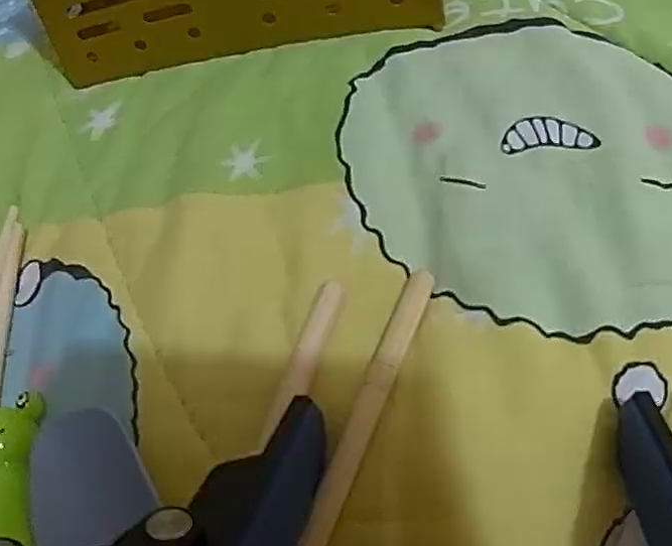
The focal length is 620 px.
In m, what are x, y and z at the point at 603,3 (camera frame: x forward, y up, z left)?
(0.187, 0.095, -0.090)

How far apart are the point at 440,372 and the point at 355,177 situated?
5.9 centimetres

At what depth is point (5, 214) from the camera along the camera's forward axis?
18.9cm

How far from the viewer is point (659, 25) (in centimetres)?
17.5

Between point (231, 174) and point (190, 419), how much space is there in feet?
0.23

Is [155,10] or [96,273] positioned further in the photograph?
[155,10]

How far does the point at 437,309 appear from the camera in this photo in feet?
0.44

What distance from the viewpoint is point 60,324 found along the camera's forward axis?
0.15 metres

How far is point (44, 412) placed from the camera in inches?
5.48

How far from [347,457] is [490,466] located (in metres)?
0.03

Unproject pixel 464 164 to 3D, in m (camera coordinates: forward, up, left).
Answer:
(0.155, 0.028, -0.033)

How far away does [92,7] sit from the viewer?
20.1 cm

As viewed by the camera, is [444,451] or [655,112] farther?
[655,112]

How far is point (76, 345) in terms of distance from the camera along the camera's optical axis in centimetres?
15.0

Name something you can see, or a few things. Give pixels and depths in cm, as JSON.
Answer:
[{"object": "green frog-topped utensil", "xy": [8, 447], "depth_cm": 12.7}, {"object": "grey spatula blade", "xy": [94, 478], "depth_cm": 11.4}]

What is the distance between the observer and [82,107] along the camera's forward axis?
0.704ft

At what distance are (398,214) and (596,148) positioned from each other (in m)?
0.06

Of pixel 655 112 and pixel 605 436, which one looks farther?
pixel 655 112
